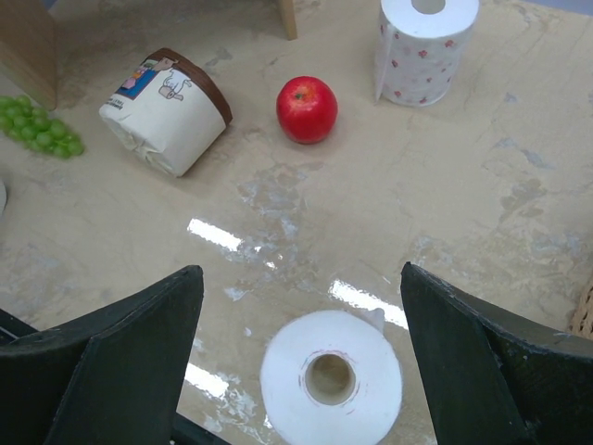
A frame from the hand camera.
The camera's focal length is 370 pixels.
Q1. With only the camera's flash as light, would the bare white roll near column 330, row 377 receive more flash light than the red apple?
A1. yes

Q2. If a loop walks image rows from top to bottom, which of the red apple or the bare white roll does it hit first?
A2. the red apple

